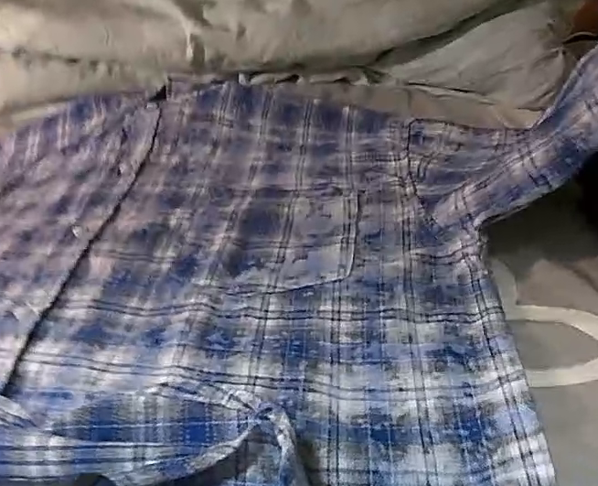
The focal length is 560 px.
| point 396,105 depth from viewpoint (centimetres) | 59 |
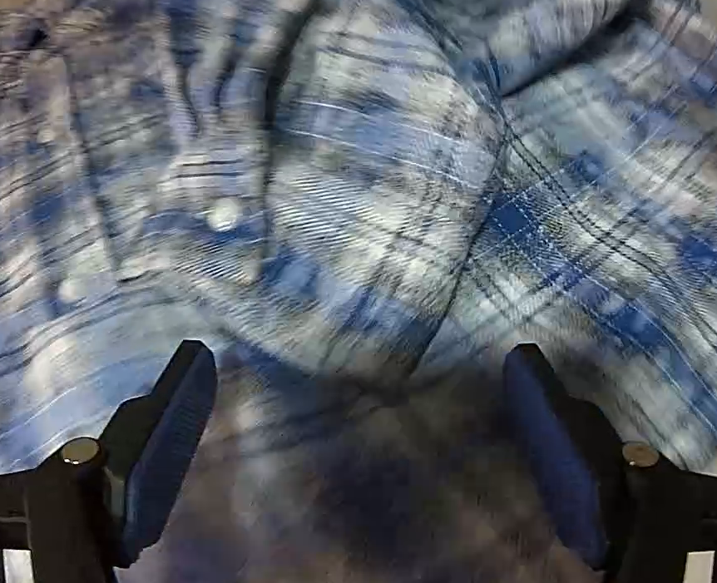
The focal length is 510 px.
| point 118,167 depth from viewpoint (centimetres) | 20 |
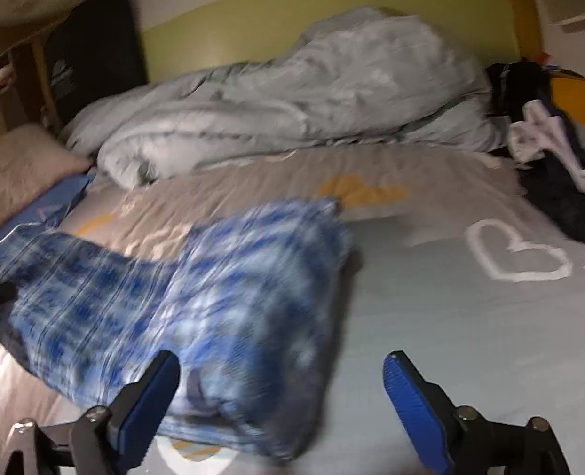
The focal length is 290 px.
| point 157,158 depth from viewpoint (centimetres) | 65 |
